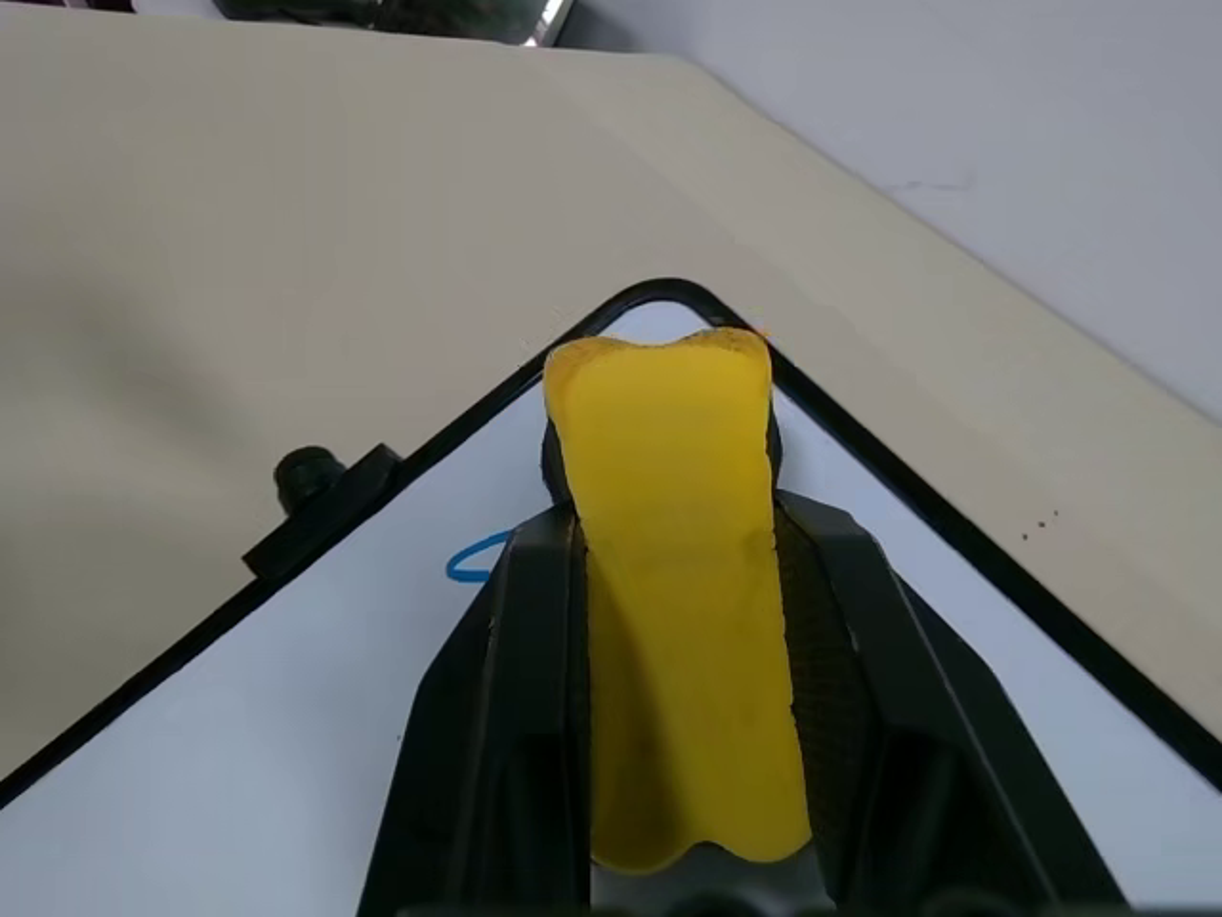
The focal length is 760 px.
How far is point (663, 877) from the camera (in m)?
0.091
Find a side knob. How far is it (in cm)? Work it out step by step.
Position in the image: (316, 478)
Edge pixels: (276, 494), (331, 455)
Span in pixels = √((331 − 276)² + (494 − 455)²) = 67 px
Physical span ≈ 1.2 cm
Distance from the camera = focal length × physical span ÷ span in pixels = 760 × 1.2 ÷ 67 = 13.6 cm
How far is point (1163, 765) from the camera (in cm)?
8.9
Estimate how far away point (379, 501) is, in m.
0.135
